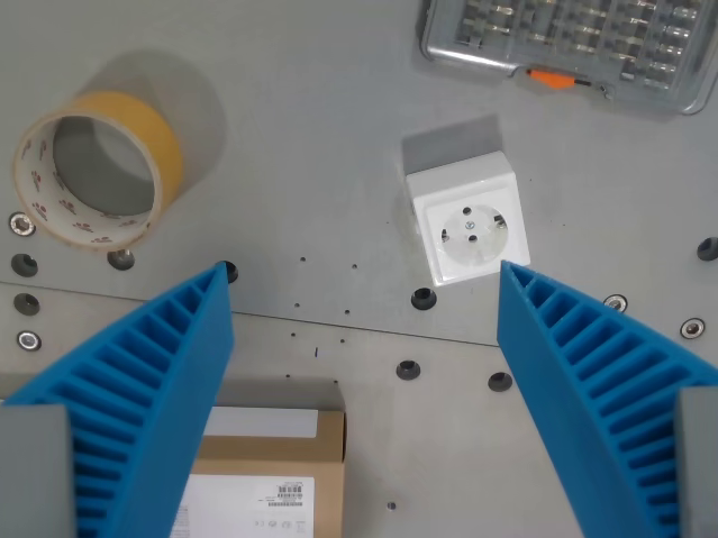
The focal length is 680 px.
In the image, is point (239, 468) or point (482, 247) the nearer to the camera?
point (482, 247)

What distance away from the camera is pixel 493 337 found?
0.50 meters

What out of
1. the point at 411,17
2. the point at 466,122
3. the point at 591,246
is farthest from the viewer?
the point at 591,246

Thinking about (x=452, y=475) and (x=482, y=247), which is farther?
(x=452, y=475)

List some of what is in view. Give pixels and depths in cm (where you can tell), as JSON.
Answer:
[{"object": "clear plastic bit case", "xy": [572, 39]}, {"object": "cardboard box", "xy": [269, 477], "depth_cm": 46.9}, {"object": "white socket", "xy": [469, 225], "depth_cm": 42.2}]

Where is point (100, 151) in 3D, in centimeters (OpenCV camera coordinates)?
(-16.4, -7.5, 43.6)

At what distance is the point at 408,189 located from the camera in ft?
1.38

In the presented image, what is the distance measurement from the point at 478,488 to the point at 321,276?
228 mm

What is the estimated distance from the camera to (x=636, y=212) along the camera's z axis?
0.45m

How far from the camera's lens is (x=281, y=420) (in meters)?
0.50

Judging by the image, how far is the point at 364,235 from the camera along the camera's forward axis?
18.13 inches

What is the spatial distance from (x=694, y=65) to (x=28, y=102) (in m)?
0.40

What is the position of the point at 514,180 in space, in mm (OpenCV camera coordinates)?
(90, -52, 397)

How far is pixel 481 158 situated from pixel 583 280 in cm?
12.0

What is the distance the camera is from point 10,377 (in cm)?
50.9

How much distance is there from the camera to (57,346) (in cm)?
49.7

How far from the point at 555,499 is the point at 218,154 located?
38.5 cm

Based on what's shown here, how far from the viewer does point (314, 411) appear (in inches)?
20.24
